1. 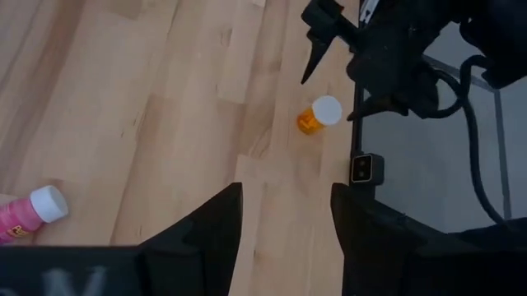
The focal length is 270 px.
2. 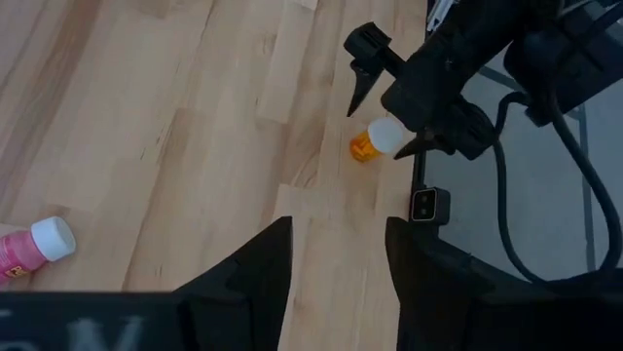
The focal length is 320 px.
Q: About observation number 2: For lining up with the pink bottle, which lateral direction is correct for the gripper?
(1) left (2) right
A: (1) left
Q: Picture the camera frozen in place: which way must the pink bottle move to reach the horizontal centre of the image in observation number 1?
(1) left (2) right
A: (2) right
